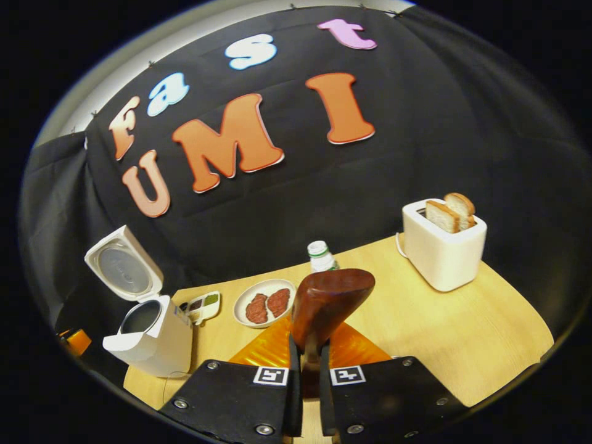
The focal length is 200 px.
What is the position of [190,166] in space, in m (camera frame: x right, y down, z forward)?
(-0.388, -0.233, 0.630)

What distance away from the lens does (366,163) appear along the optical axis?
60.2cm

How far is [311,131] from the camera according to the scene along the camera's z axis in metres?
0.574

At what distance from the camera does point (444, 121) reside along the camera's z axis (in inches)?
19.10

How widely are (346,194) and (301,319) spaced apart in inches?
24.20

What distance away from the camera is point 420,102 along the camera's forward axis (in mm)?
477

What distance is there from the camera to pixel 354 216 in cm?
68.1

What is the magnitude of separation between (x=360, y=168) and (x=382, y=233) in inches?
11.35

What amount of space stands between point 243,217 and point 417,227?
22.27 inches

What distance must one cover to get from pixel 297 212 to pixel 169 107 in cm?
71.2

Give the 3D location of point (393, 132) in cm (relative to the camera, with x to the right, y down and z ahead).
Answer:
(32.0, -34.5, 54.4)

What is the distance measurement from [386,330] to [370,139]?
0.614 metres

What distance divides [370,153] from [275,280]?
0.557 meters

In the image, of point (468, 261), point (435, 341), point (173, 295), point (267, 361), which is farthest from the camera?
point (173, 295)

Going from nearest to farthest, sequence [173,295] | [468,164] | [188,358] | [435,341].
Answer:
[435,341]
[188,358]
[468,164]
[173,295]

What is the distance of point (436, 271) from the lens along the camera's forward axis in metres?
0.320

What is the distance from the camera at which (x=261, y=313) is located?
1.584ft

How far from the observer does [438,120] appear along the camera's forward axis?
1.608ft

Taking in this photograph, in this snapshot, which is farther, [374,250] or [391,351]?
[374,250]

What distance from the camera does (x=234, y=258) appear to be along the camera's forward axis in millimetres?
776

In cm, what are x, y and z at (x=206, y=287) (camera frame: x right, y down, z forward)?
(-39.5, 31.8, 76.1)

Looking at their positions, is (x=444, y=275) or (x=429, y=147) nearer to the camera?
(x=444, y=275)

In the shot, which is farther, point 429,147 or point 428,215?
point 429,147
